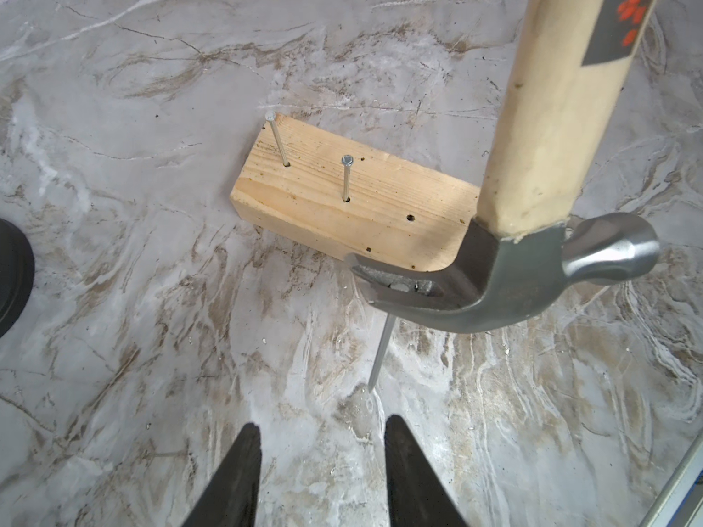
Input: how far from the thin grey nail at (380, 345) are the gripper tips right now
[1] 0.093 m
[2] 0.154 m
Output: 2
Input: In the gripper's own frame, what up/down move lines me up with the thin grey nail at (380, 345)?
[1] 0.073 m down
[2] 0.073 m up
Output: 1
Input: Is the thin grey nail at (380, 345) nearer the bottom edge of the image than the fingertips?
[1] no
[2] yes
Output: 1
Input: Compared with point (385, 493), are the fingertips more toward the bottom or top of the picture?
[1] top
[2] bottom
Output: 1
